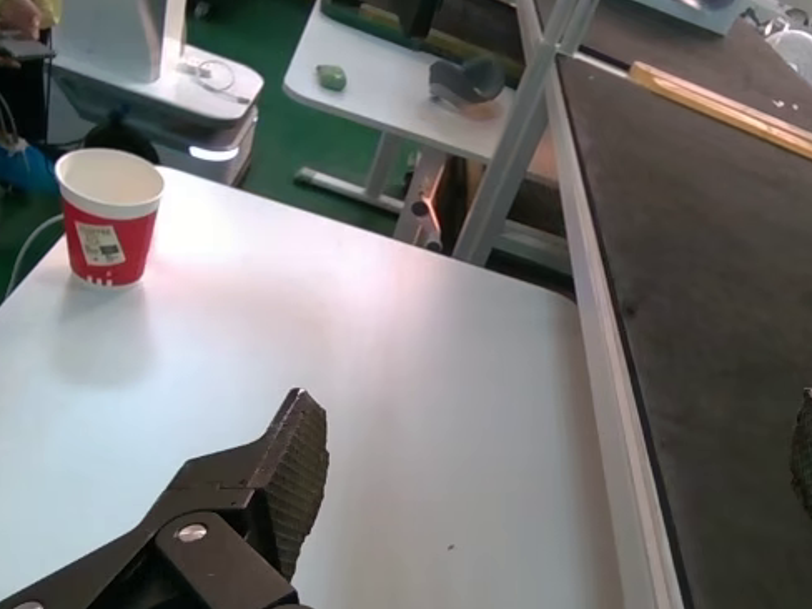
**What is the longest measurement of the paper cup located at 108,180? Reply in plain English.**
Maybe 4.7 inches.

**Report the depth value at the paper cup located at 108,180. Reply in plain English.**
I'd say 24.3 inches.

